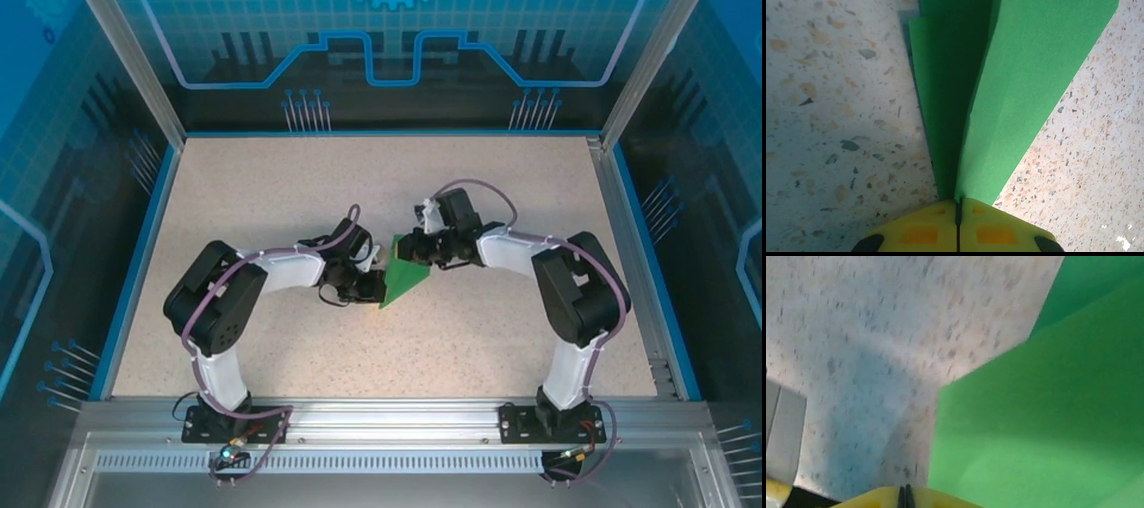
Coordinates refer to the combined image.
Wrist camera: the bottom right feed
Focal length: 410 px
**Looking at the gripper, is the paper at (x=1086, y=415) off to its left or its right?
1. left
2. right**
2

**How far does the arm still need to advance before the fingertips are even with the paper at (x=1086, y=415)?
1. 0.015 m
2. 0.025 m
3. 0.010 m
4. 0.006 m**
2

